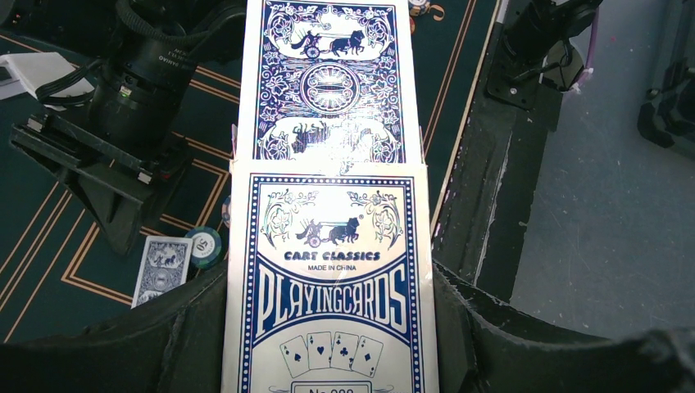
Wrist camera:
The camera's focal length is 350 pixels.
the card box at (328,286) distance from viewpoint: 10.7 centimetres
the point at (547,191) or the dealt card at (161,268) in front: the dealt card at (161,268)
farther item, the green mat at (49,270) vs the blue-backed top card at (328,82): the green mat
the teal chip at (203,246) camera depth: 36.4 centimetres
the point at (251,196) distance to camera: 11.2 centimetres
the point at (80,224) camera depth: 37.3 centimetres
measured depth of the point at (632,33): 54.6 centimetres
